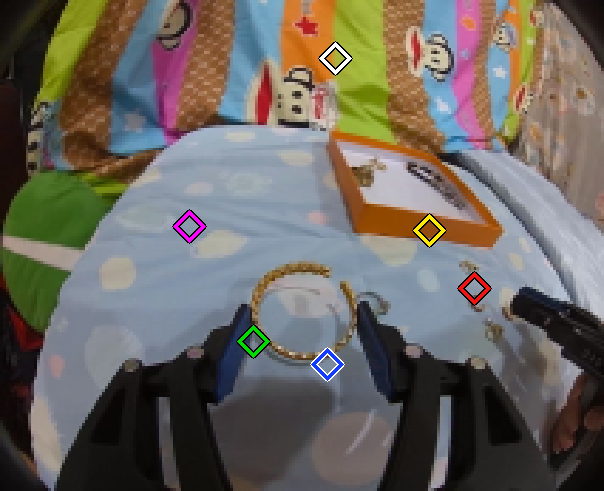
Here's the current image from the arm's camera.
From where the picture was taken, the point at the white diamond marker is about 41.7 cm away.
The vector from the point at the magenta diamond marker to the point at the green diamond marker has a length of 11.4 cm.
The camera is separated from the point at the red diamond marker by 17.8 cm.
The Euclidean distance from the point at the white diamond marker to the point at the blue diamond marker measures 59.5 cm.
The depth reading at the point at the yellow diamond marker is 20.6 cm.
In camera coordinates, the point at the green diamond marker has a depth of 12.6 cm.
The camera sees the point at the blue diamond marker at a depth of 12.2 cm.
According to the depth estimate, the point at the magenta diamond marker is 18.3 cm from the camera.
